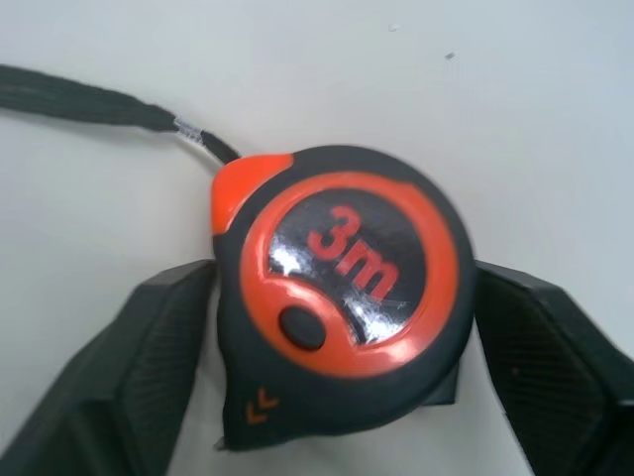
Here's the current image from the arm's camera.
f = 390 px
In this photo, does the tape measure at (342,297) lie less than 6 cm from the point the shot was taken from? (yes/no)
no
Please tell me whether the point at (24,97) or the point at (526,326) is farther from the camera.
the point at (24,97)
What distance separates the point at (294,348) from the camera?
approx. 7.7 cm
